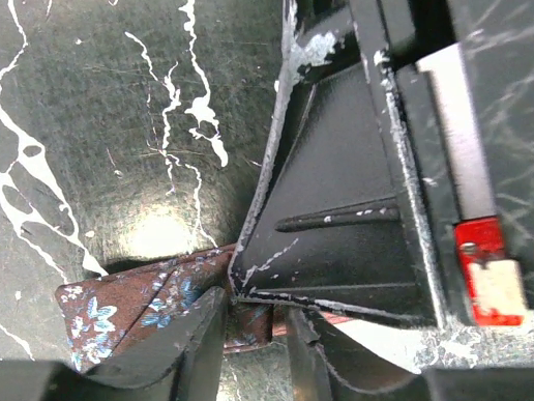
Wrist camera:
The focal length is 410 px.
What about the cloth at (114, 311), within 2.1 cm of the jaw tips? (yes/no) No.
